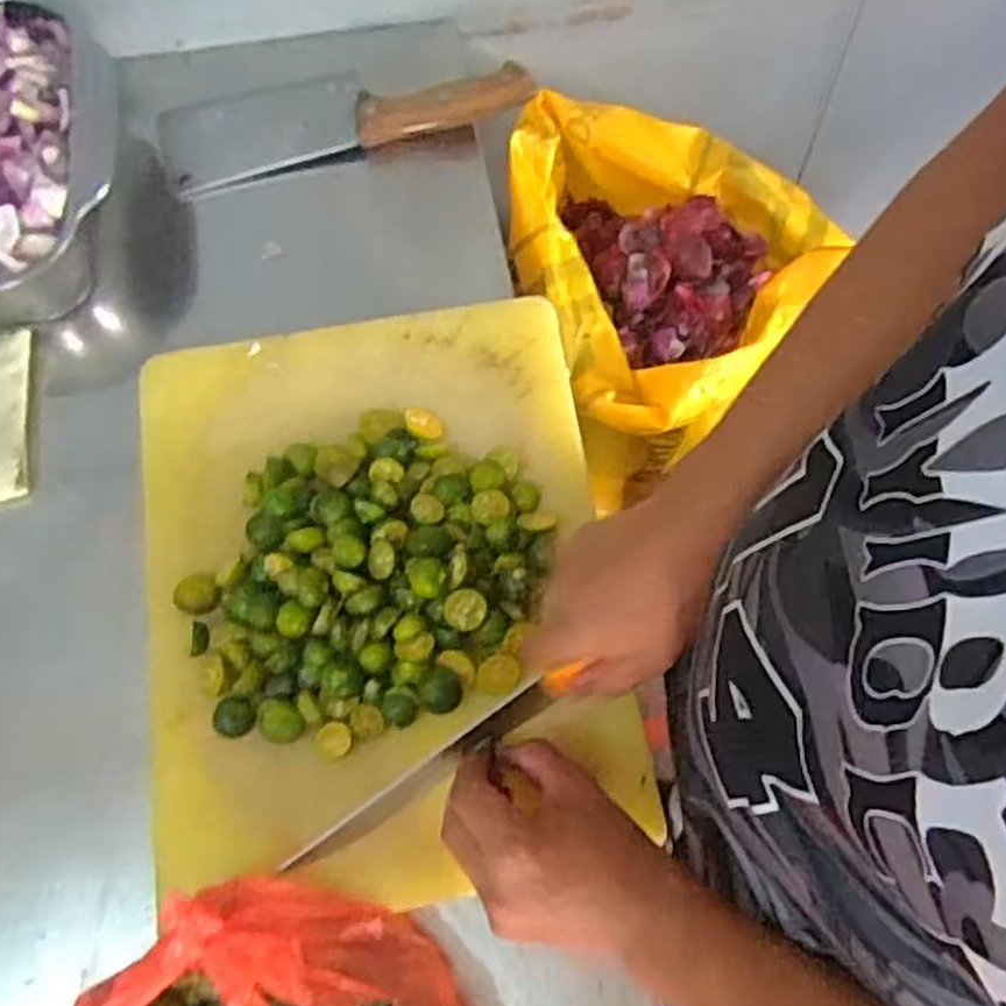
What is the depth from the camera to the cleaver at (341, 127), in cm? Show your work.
Opposite edges: (162, 161), (522, 67)
Actual span parallel to the image plane ≈ 30.4 cm
Span in the image = √((522 − 162)² + (161 − 67)²) = 372 px
Focal length ≈ 900 px
Distance from the camera = focal length × actual span ÷ span in the image = 900 × 30.4 ÷ 372 = 73.5 cm
